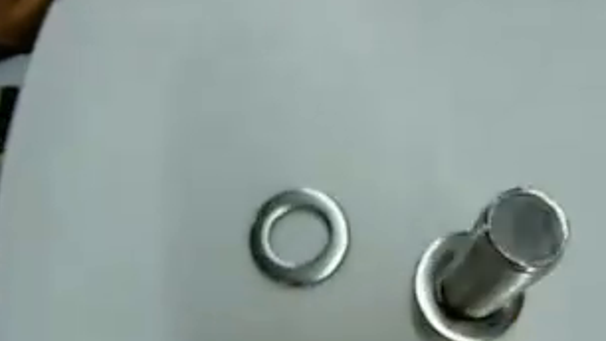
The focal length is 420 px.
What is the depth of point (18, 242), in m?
0.153
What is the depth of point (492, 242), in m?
0.078
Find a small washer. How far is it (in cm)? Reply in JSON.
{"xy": [300, 199], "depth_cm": 15.6}
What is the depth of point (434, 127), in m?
0.169
